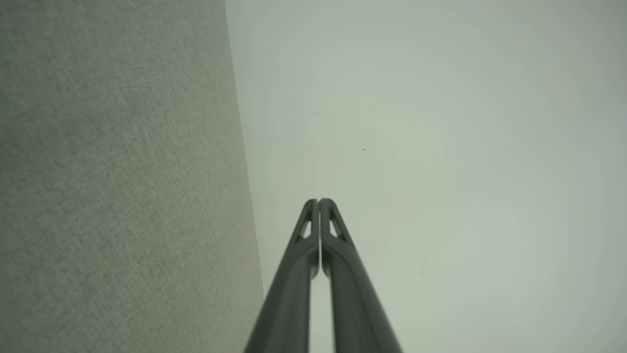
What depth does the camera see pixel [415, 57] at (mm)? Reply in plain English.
Around 474 millimetres.
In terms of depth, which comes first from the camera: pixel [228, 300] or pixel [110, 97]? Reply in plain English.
Pixel [110, 97], I think.
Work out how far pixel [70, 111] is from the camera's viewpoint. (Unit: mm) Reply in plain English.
Its depth is about 111 millimetres.
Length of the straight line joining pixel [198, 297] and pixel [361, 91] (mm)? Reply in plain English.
They're about 451 millimetres apart.
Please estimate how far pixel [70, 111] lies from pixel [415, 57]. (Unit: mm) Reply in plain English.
Just about 522 millimetres.
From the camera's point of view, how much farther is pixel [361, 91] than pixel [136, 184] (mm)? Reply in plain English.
Pixel [361, 91] sits 353 millimetres further back.
